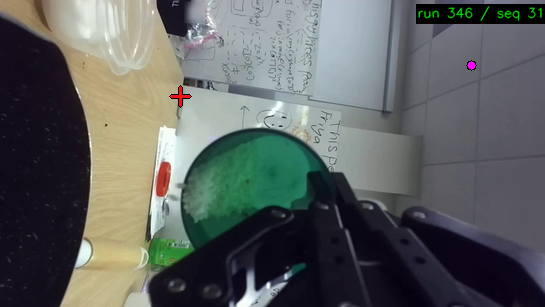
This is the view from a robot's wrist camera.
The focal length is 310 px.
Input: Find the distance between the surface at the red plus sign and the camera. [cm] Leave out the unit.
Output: 95.7
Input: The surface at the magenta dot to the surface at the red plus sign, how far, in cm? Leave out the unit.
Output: 325.5
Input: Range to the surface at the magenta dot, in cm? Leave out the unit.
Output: 315.2
